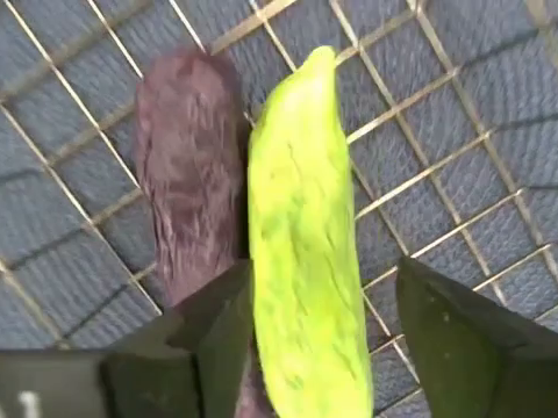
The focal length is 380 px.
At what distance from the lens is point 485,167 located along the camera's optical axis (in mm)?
156

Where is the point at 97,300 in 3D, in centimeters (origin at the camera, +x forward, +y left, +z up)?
(16.4, 7.8, -3.9)

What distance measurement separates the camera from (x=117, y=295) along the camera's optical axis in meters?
0.16

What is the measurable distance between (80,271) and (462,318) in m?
0.15

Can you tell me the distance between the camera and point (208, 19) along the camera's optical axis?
0.15 meters

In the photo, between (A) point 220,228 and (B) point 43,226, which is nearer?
(A) point 220,228

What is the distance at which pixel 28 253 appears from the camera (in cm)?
16.0

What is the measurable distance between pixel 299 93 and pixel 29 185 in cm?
11.8

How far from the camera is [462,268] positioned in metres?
0.16

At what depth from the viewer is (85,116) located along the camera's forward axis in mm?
151

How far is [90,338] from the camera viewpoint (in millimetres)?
167

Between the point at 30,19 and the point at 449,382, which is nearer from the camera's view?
the point at 449,382

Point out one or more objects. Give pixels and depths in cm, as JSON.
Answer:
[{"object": "purple eggplant", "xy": [186, 163], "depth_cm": 12.3}, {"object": "green cucumber", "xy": [302, 221], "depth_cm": 11.8}]

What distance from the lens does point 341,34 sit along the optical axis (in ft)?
0.48

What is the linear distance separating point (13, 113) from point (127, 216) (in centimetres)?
5.9

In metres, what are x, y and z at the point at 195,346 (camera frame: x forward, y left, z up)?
(0.060, 0.013, -0.022)

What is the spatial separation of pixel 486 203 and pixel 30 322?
0.20 metres

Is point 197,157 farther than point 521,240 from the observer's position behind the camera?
No
